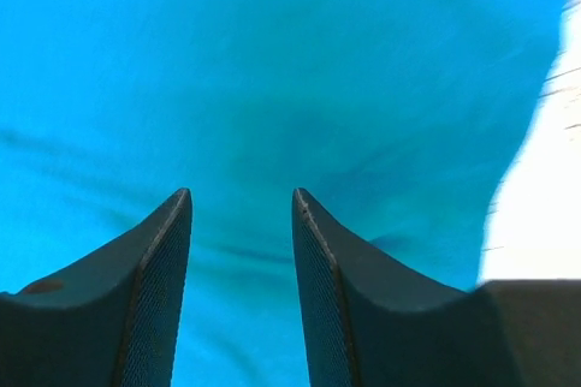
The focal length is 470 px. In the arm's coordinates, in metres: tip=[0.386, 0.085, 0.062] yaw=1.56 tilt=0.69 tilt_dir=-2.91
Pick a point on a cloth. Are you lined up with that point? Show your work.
Cloth: pixel (82, 52)
Going straight down, the gripper lands at: (263, 161)
Error right in the picture ≈ -0.077 m
Error up in the picture ≈ 0.044 m
Picture right, in the arm's axes = (cos(yaw), sin(yaw)) = (cos(1.56), sin(1.56)) = (0.011, 1.000)
Picture up, in the arm's axes = (-sin(yaw), cos(yaw)) = (-1.000, 0.011)
Move = error right * picture right + error up * picture up = -0.077 * (0.011, 1.000) + 0.044 * (-1.000, 0.011) = (-0.045, -0.077) m
Target = tip + move = (0.386, 0.085) + (-0.045, -0.077) = (0.341, 0.008) m
Length of the move = sqrt((-0.045)^2 + (-0.077)^2) = 0.089 m
Lined up (within 0.02 m)? 0.089 >= 0.02, so no
